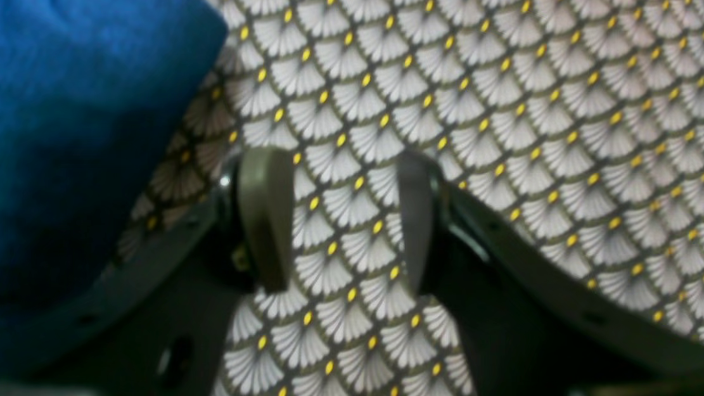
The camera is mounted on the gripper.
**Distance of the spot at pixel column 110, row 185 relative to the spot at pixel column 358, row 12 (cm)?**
roughly 16.1 cm

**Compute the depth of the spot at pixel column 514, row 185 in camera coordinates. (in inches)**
Depth: 8.1 in.

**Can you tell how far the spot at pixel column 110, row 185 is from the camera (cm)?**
Somewhere near 15.3 cm.

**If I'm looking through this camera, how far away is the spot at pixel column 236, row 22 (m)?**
0.195 m, roughly.

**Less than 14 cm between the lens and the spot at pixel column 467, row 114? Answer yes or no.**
No.

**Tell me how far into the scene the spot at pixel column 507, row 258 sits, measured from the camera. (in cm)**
The camera is 7.0 cm from the spot at pixel column 507, row 258.

